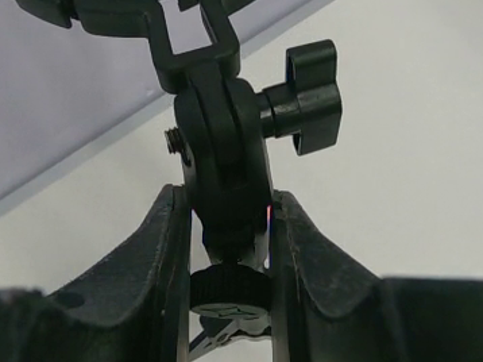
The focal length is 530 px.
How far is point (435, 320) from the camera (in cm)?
3.6
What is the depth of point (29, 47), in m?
0.266
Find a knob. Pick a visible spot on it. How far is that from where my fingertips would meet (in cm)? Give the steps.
Where the fingertips would meet: at (232, 202), depth ≈ 14.9 cm
Knob: at (301, 107), depth ≈ 12.1 cm
Ahead = object depth − fingertip depth = 12.1 − 14.9 = -2.8 cm
Right of the fingertips ≈ 1.6 cm
Down from the fingertips ≈ -2.5 cm
Straight-line distance = √(ahead² + right² + down²) = √((-2.8)² + 1.6² + (-2.5)²) = 4.1 cm
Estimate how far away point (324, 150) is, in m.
0.339
